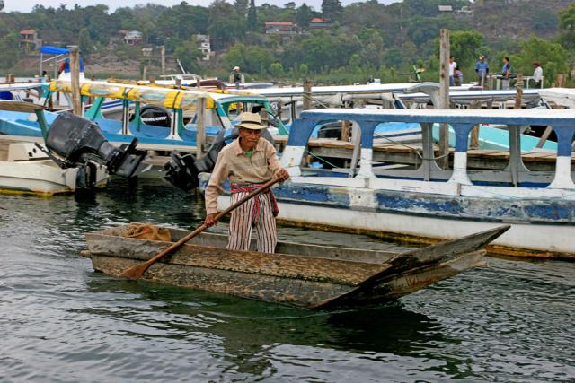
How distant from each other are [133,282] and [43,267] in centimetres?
176

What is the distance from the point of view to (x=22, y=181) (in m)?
18.8

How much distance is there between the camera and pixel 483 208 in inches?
524

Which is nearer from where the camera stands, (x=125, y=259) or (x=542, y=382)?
(x=542, y=382)

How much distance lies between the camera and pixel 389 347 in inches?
376

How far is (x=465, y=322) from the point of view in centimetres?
1033

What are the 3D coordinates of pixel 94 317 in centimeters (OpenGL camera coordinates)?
(-212, -140, -1042)

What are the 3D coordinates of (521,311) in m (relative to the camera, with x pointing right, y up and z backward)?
(2.66, -1.37, -10.75)

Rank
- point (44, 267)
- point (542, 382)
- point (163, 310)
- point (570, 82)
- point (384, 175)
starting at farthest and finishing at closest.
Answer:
point (570, 82) > point (384, 175) > point (44, 267) > point (163, 310) > point (542, 382)

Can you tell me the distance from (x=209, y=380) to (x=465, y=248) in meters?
2.88

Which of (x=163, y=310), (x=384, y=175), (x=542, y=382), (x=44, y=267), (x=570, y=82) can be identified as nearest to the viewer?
(x=542, y=382)

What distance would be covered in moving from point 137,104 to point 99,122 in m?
1.18

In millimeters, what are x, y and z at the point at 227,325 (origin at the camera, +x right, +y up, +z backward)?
(-641, -1436, -10148)

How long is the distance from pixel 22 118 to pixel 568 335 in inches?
667

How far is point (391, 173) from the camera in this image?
53.4 ft

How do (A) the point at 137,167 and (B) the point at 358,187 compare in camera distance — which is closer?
(B) the point at 358,187

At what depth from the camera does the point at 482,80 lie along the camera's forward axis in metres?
32.6

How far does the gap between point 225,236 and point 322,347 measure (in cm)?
278

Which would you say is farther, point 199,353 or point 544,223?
point 544,223

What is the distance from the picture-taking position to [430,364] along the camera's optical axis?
909 centimetres

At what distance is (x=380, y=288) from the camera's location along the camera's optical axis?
9.89 m

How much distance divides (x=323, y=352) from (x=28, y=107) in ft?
40.5

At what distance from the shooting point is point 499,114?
13.6 meters
